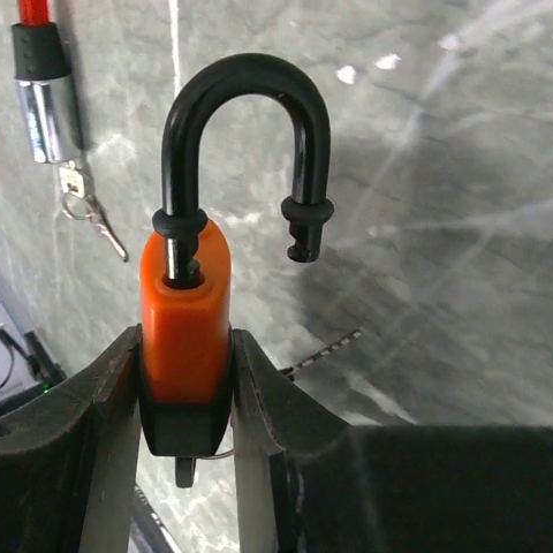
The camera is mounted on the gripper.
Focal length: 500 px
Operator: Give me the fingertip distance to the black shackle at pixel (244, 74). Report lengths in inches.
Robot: 3.4 in away.
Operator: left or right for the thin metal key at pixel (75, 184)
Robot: From what I can see, left.
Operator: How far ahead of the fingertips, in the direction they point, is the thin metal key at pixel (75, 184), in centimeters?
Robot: The thin metal key at pixel (75, 184): 12.3 cm.
